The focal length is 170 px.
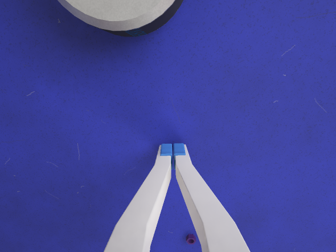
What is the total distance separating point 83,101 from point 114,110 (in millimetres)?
26

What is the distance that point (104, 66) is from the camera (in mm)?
136

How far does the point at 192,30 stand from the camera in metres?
0.12

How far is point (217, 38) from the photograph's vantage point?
0.12 m

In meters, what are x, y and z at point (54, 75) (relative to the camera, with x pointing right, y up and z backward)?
(-0.092, 0.041, -0.140)

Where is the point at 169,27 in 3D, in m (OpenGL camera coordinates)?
(0.001, 0.070, -0.124)

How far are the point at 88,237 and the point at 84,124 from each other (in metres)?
0.15

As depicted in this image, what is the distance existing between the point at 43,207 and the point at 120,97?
0.518 feet

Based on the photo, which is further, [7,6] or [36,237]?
[36,237]

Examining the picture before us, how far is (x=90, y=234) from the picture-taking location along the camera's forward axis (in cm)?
20.3

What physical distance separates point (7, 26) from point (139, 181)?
6.44 inches

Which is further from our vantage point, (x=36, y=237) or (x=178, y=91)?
(x=36, y=237)

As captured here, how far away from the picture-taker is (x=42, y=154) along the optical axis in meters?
0.17

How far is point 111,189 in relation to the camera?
0.585 feet

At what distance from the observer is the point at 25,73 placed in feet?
0.46

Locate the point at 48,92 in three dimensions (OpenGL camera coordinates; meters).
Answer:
(-0.100, 0.028, -0.146)

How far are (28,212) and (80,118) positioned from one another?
13.7 centimetres

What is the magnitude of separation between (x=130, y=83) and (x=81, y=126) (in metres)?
0.06

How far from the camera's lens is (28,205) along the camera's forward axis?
19.2 centimetres

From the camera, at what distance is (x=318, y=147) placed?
5.93 inches
